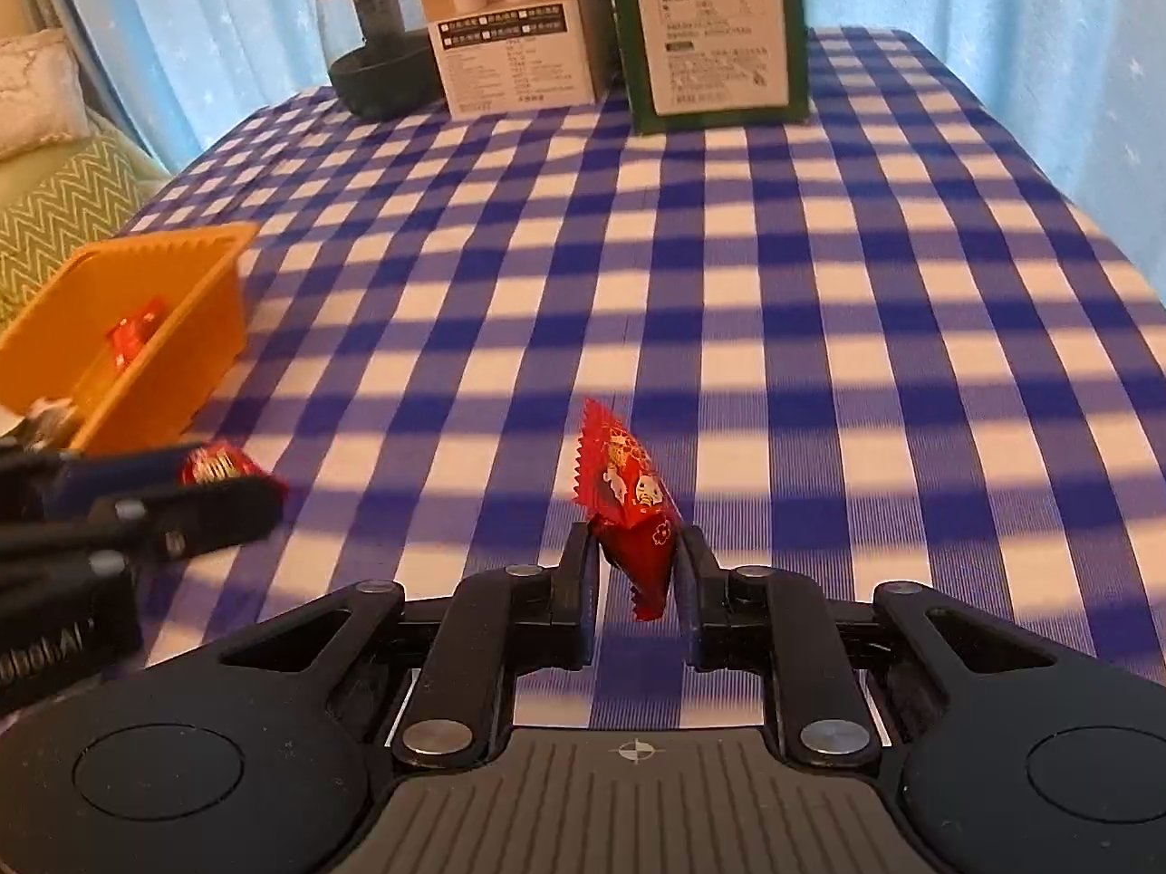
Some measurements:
Input: If the goal is to get the orange tray at x=55, y=351 farther from the photo's vertical midline, should I tap its right or left side?
Output: right
Input: After spinning the image a half circle, would the orange tray at x=55, y=351 lie left or right of centre?
Output: right
